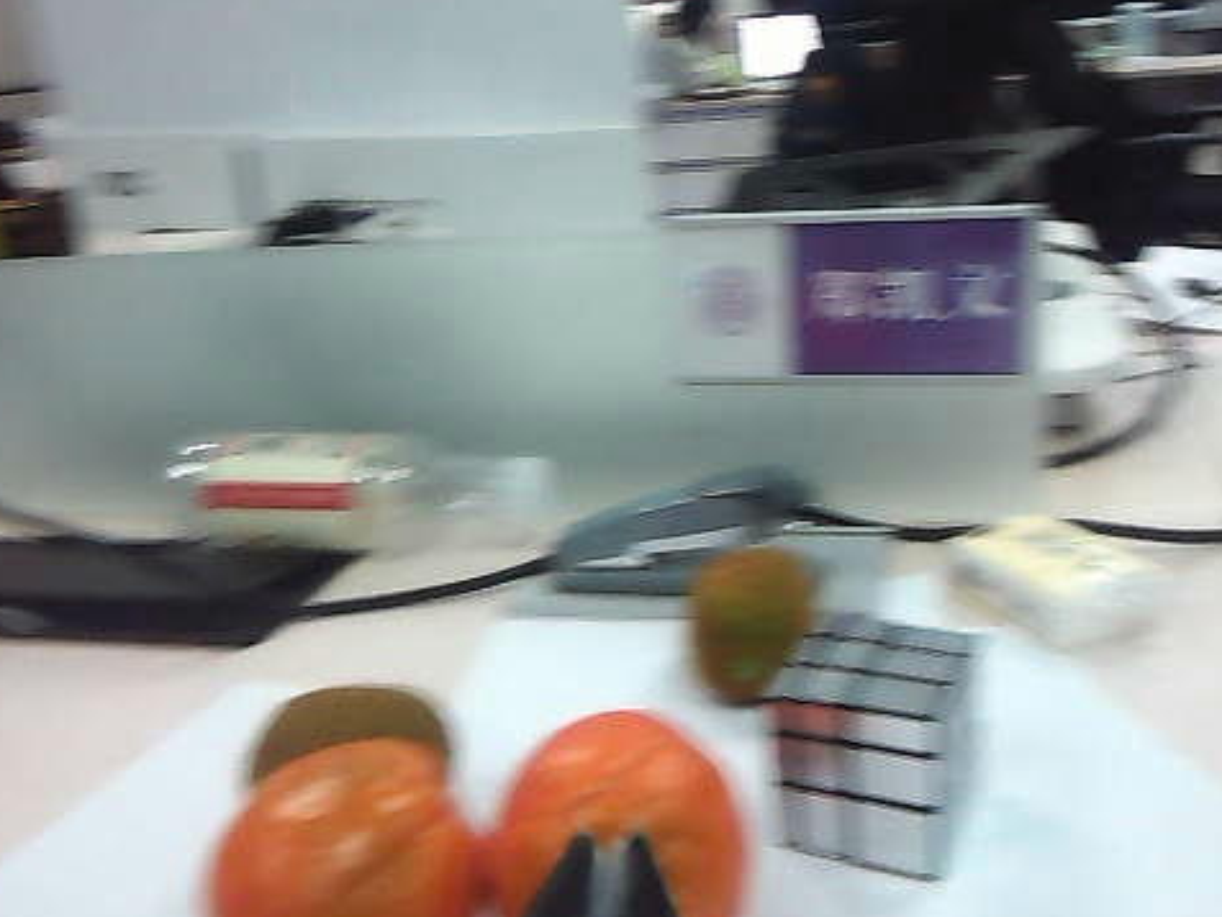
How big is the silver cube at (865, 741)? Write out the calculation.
True span: about 8.0 cm
Opposite edges: (845, 862), (887, 619)
Span in the image = sqrt((887 - 845)^2 + (862 - 619)^2) = 247 px
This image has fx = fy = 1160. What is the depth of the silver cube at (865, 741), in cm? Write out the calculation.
Depth = focal length * true span / span in the image = 1160 * 8.0 / 247 = 37.6 cm
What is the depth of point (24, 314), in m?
0.701
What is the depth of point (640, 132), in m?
0.721
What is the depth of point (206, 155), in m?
0.863
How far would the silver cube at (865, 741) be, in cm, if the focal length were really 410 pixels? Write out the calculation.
Depth = focal length * true span / span in the image = 410 * 8.0 / 247 = 13.3 cm
